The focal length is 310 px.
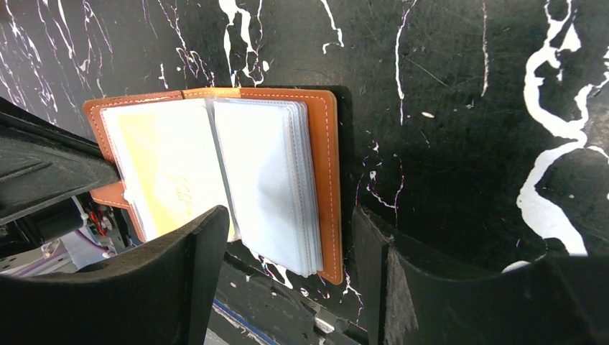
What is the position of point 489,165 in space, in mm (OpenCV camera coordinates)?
(66, -4, 110)

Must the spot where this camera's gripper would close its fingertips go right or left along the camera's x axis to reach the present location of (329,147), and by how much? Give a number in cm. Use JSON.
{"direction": "right", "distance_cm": 1.9}

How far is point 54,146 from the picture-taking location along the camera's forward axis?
18.0cm

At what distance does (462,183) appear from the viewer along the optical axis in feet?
0.386

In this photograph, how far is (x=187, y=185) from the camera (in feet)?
0.625

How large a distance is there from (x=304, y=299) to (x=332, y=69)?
0.154m

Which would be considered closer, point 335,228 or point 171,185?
point 335,228

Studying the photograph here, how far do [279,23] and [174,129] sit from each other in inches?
3.34

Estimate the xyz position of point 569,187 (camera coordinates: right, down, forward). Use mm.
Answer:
(84, 4, 98)

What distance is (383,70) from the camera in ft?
0.389

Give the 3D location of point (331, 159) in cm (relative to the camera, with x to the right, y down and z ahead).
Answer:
(1.2, -0.7, 14.2)

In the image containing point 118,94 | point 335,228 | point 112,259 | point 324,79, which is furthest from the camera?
point 118,94

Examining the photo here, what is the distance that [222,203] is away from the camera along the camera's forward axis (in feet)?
0.628

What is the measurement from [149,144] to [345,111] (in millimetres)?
118

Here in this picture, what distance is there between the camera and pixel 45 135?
0.182 metres

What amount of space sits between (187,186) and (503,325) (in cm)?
17.8

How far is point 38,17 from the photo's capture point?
0.918 ft

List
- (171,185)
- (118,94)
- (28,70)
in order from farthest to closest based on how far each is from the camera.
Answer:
(28,70) > (118,94) > (171,185)

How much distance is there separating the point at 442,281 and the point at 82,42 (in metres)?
0.310

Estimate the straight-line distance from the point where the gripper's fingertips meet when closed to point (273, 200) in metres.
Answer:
0.015

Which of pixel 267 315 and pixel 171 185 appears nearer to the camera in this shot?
pixel 171 185

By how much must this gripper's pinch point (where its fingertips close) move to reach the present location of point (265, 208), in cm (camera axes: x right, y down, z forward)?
(-1.3, 0.0, 1.8)

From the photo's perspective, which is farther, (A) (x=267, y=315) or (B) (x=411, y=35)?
(A) (x=267, y=315)

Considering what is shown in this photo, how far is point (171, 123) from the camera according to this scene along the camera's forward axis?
0.175m

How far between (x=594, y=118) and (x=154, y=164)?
199mm

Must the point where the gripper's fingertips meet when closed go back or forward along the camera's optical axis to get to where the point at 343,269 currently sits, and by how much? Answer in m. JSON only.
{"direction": "forward", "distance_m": 0.025}

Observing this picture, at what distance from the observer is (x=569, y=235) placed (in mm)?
104
